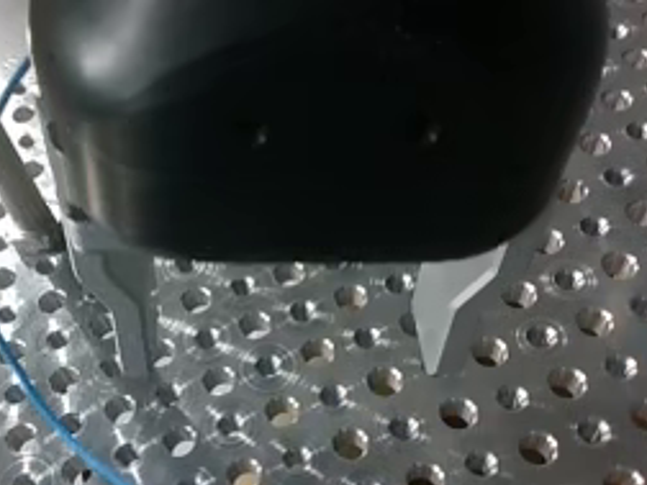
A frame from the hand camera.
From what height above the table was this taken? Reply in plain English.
The camera is 188 millimetres above the table.
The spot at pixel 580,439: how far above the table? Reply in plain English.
The spot at pixel 580,439 is 0 millimetres above the table.
